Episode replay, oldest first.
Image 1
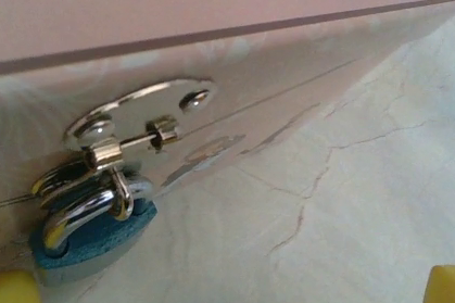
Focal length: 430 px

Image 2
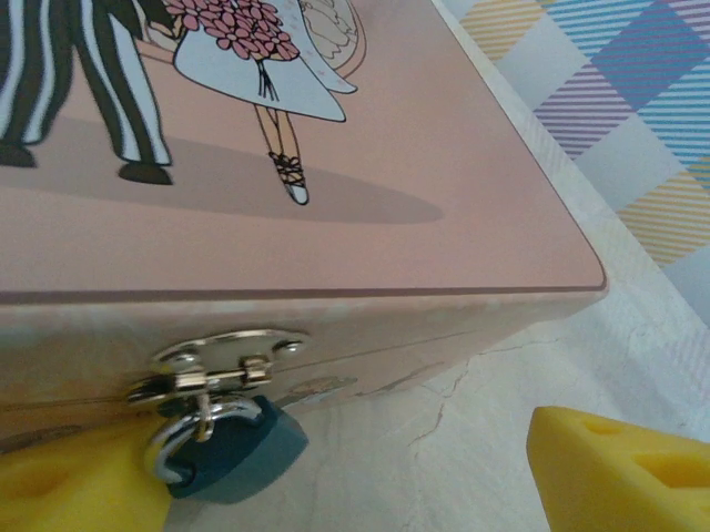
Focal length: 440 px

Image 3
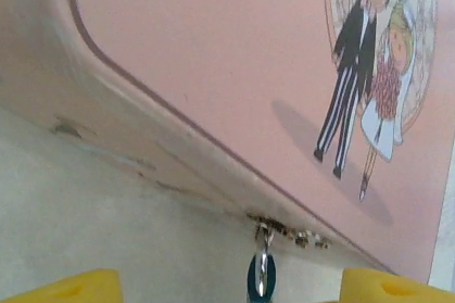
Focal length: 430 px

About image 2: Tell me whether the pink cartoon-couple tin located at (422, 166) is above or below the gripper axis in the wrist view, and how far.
up 0.048 m
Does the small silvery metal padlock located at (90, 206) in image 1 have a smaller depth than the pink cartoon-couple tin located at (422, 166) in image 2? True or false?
true
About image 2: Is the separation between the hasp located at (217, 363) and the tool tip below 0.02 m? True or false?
false
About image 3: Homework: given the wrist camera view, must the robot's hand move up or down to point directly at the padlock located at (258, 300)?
down
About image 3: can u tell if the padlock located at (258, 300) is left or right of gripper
right
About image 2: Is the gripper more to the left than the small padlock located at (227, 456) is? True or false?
false
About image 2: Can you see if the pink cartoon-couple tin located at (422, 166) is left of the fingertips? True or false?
false
